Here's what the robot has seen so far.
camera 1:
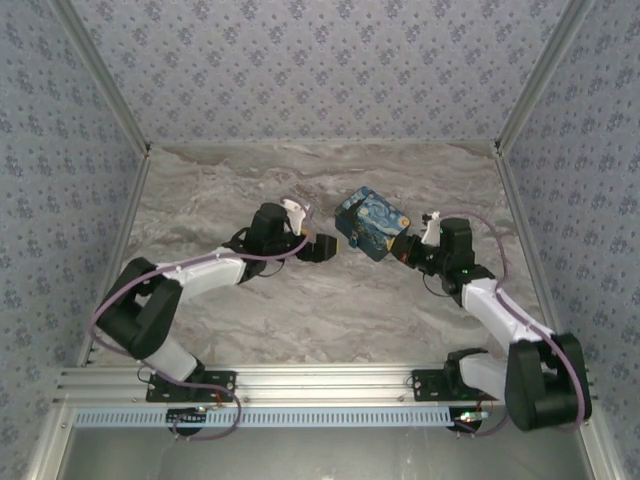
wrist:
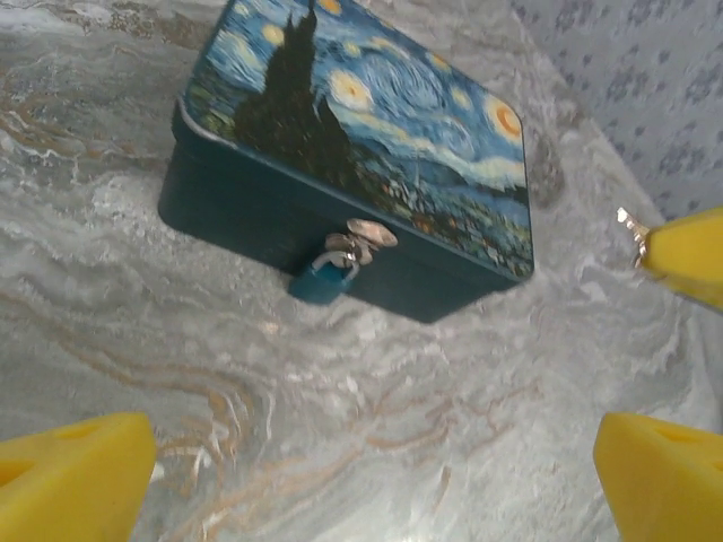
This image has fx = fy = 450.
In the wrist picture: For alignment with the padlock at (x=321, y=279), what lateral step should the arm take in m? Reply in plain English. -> The left/right displacement of the padlock at (x=321, y=279) relative to the tool tip is 0.025m to the left.
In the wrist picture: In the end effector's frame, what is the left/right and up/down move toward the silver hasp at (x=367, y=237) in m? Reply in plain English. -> Getting the TCP in line with the silver hasp at (x=367, y=237) takes 0.002m to the left and 0.003m up.
